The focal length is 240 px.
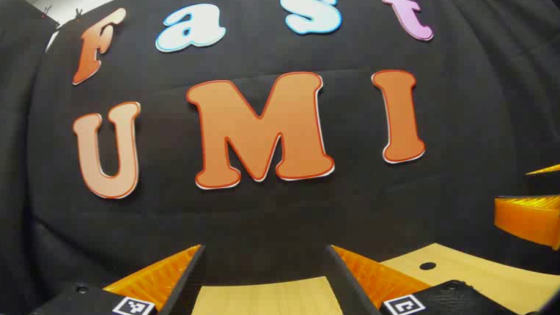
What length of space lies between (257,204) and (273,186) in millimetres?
77

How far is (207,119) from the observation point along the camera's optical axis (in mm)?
642

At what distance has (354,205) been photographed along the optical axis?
686 millimetres

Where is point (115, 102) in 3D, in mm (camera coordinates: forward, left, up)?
(618, 543, 204)

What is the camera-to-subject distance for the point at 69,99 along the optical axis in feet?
1.966

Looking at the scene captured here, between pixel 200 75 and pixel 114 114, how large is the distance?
0.324 meters

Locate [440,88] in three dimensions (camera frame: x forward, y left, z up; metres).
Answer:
(0.695, -0.607, 0.282)

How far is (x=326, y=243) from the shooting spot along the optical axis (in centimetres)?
68.4

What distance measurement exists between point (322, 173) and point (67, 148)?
91.0 centimetres

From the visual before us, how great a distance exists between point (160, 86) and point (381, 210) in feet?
2.713

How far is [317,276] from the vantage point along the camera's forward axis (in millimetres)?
691

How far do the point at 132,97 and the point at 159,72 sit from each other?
12.8 centimetres

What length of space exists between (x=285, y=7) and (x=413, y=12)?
0.553 m

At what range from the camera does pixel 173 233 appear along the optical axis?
642 mm

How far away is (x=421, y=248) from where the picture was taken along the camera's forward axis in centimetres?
70.4

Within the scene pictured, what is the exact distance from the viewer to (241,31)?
2.113 feet

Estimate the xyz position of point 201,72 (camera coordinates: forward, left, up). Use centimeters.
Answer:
(63.9, 23.6, 29.1)

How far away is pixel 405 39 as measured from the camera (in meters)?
0.686
